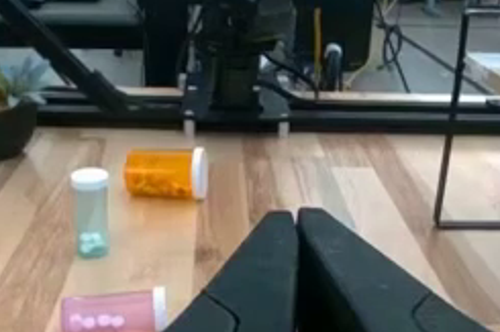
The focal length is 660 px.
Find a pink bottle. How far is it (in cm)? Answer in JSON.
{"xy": [127, 312], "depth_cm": 42.7}
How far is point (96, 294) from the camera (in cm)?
44.8
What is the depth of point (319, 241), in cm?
9.0
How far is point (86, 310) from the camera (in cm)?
42.8
